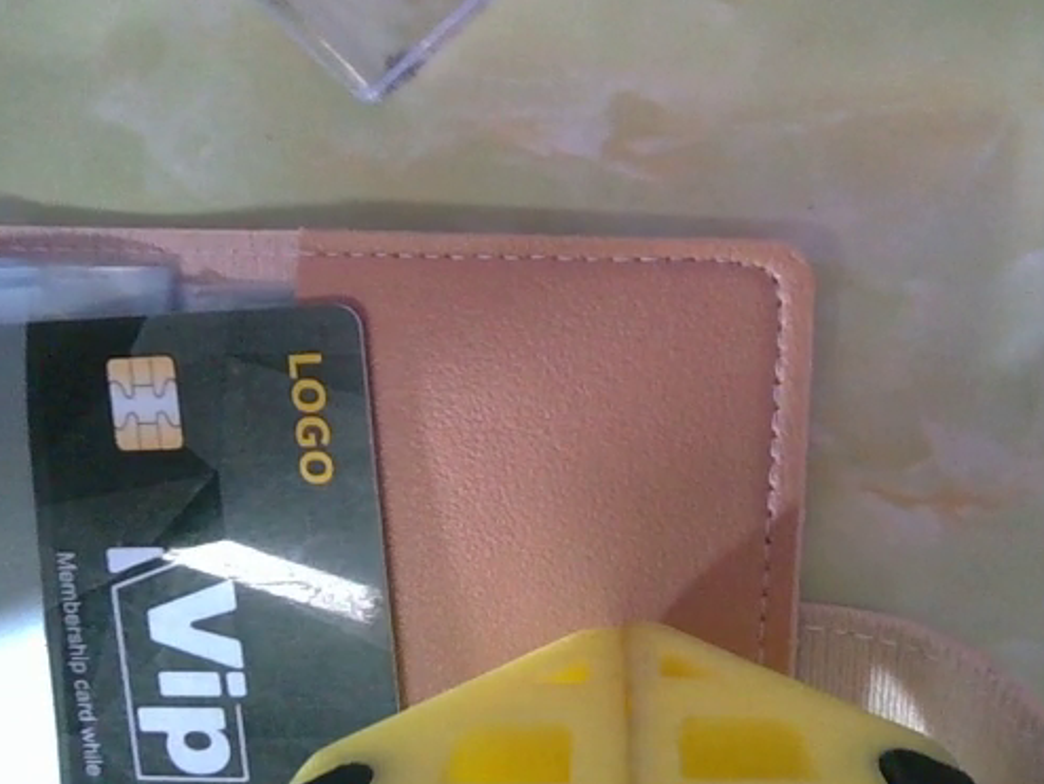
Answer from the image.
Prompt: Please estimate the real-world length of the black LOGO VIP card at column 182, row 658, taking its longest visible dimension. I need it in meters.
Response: 0.031 meters

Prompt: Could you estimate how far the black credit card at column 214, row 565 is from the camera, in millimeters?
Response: 104 millimeters

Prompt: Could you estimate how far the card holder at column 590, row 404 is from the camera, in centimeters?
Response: 9.6 centimeters

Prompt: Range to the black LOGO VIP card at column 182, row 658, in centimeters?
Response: 10.6 centimeters

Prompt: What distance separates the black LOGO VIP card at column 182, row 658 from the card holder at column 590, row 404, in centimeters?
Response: 6.4 centimeters

